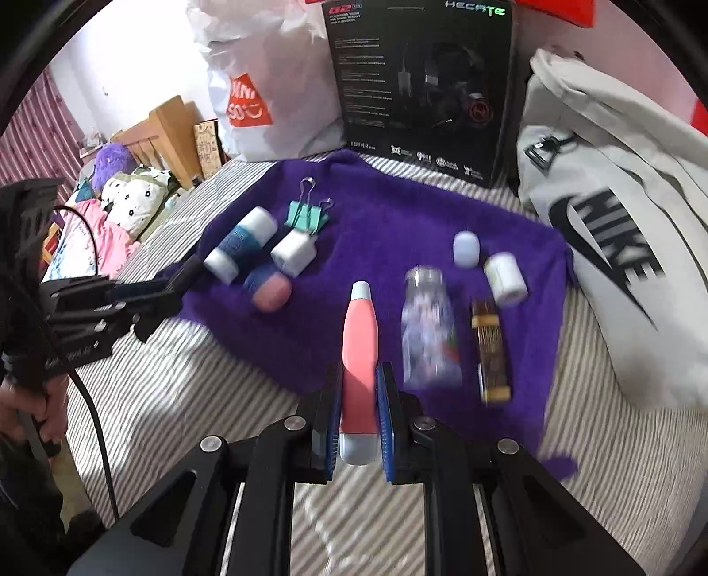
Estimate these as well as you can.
* **depth order the black headset box at [425, 84] vs the brown-and-gold stick at [490, 350] - farther:** the black headset box
* **deeper object, the small white roll at [505, 279] vs the lilac cap at [466, 248]:** the lilac cap
* **depth to the spot at pixel [590, 289]:** 17 cm
* **camera depth of the spot at pixel [356, 167]:** 27 cm
* **the spot at pixel [325, 425] depth (from camera):** 8 cm
* **closer: the spot at pixel [390, 198] or the spot at pixel [579, 248]:** the spot at pixel [579, 248]
